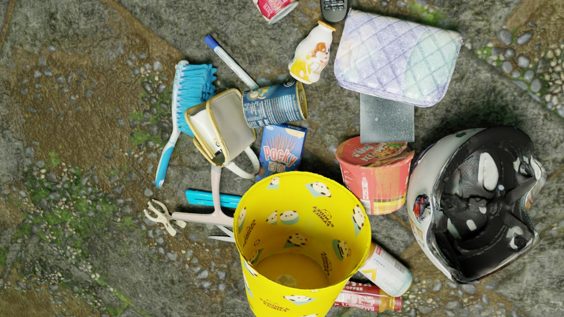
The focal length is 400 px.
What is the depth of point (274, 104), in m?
0.733
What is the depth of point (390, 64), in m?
0.651
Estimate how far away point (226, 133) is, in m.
0.741
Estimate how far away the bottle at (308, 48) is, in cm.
72.8
